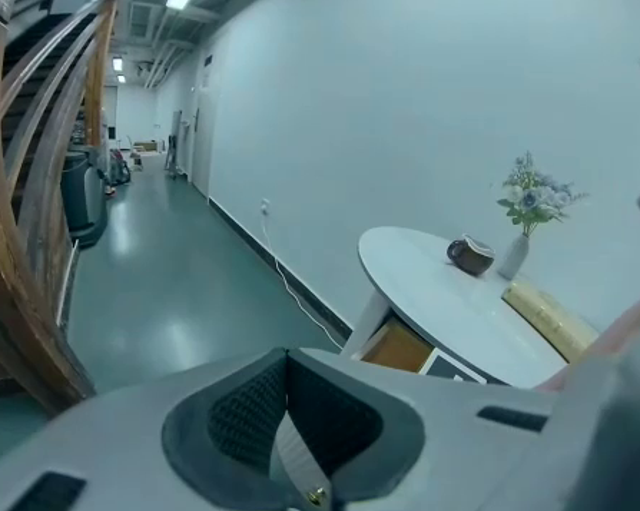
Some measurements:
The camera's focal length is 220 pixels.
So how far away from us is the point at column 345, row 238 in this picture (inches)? ~42.2 inches.
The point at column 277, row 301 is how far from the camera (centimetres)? ~129.3 centimetres.
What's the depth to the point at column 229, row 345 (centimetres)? ~93.4 centimetres.
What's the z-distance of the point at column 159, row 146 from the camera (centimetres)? ~308.4 centimetres.
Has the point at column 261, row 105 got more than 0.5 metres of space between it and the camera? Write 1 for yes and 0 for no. 1
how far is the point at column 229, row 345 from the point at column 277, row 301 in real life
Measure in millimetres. ~423 millimetres.
